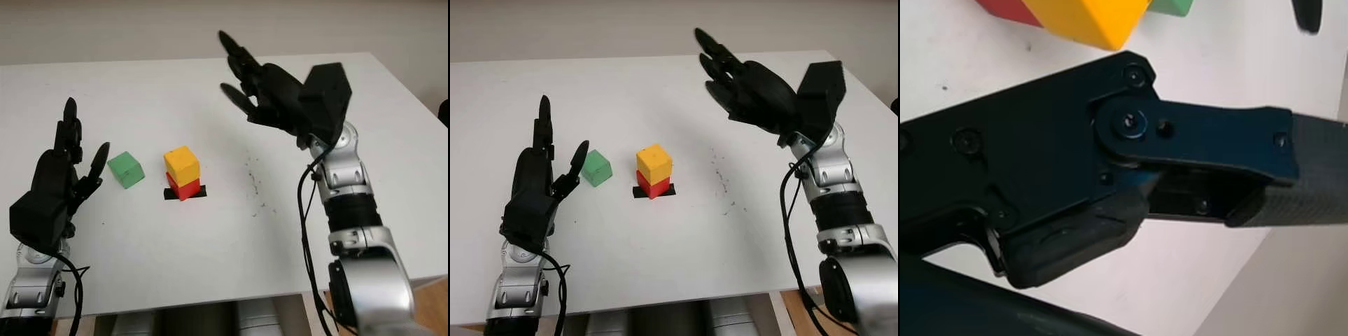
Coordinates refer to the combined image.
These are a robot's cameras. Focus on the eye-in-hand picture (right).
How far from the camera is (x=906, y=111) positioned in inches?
11.10

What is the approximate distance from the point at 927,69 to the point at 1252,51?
39.6 centimetres

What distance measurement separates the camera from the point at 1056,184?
86mm

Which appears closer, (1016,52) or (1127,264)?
(1016,52)

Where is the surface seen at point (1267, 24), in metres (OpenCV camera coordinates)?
(0.161, -0.159, 0.595)

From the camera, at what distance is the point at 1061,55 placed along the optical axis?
356 millimetres

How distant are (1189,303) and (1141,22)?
400 mm

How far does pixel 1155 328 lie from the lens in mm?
616

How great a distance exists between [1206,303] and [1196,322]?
0.098ft

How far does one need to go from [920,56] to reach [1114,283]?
0.29 meters

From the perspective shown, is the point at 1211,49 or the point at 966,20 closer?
the point at 966,20

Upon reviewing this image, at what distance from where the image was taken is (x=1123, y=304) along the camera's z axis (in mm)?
533

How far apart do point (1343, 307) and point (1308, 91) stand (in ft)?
1.45

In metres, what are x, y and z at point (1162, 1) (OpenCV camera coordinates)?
(0.027, -0.112, 0.369)

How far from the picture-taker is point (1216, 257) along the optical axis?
2.313 feet

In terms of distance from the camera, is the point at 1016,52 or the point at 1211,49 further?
the point at 1211,49

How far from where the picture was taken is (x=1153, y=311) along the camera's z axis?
1.956ft

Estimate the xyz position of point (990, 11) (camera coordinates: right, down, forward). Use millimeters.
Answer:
(-71, -83, 299)

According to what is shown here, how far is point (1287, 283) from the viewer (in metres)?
1.01

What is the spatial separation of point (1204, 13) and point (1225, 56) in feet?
0.23

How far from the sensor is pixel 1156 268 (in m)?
0.57
